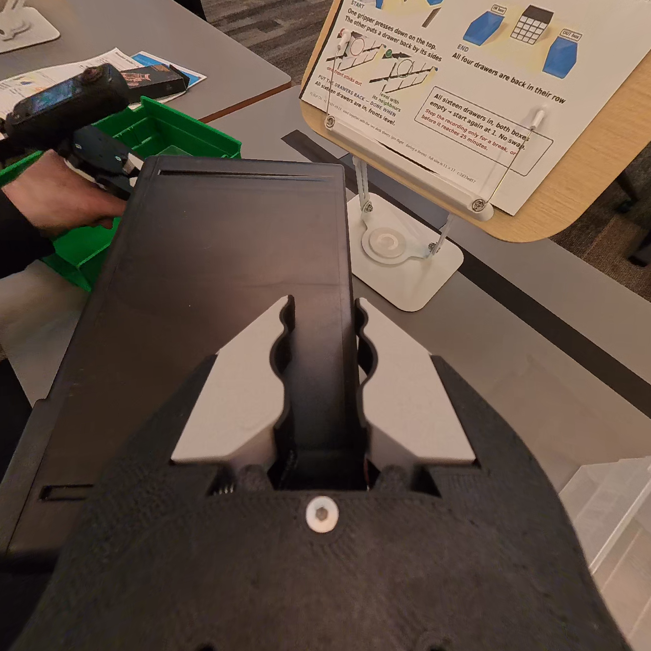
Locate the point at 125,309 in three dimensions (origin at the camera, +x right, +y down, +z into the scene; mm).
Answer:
(-118, -9, 161)

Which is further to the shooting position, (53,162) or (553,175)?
(53,162)

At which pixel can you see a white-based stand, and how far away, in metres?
[412, 253], 0.451 metres

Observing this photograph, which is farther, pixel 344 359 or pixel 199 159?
pixel 199 159

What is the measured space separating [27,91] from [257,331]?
876 millimetres

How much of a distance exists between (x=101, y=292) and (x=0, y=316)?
0.386m

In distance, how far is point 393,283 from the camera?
43.1 cm

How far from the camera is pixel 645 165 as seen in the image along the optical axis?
1674 mm

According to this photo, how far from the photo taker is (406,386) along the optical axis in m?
0.081

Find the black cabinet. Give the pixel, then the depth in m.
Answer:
(211, 264), 0.177 m

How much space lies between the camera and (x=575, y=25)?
0.226 m

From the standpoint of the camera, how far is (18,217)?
28.2cm

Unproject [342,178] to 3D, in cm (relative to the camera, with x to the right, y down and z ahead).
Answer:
(1.4, -12.0, 22.3)

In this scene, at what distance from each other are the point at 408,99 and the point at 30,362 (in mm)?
557

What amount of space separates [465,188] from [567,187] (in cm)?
8.4

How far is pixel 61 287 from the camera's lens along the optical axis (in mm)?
406

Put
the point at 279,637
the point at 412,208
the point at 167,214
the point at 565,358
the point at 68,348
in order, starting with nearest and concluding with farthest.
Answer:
the point at 279,637 → the point at 68,348 → the point at 167,214 → the point at 565,358 → the point at 412,208

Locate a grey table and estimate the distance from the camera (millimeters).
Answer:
(493,352), 390 millimeters

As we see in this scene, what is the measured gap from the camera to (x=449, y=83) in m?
0.271

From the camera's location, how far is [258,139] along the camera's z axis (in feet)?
1.896
